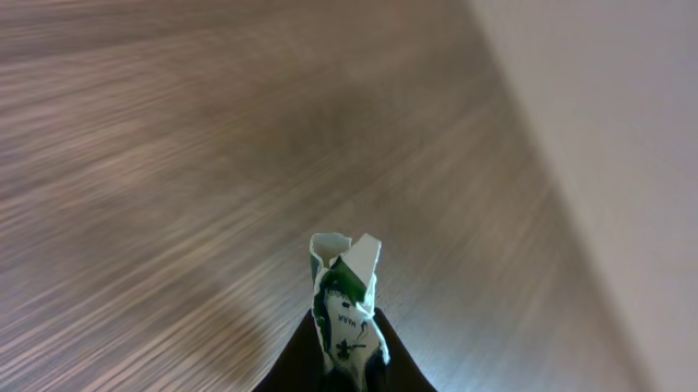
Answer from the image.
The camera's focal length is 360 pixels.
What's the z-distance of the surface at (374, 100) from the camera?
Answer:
Maybe 24.9 centimetres.
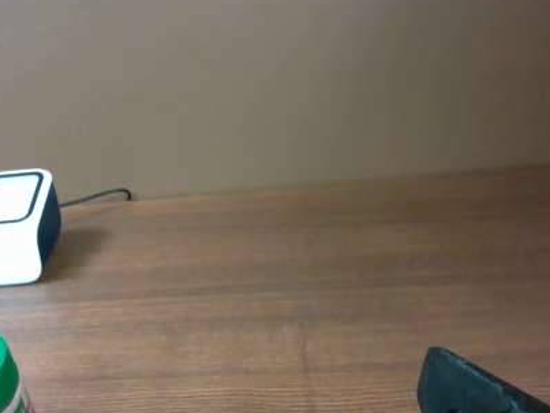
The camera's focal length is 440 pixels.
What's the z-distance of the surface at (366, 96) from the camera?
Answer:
Maybe 60.4 centimetres.
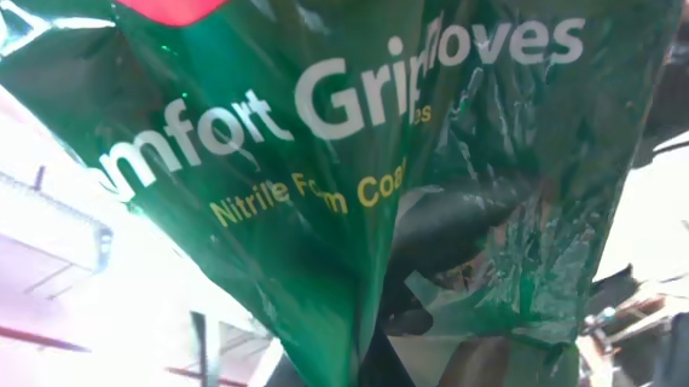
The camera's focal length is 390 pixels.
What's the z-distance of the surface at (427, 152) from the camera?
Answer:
Maybe 8.6 centimetres.
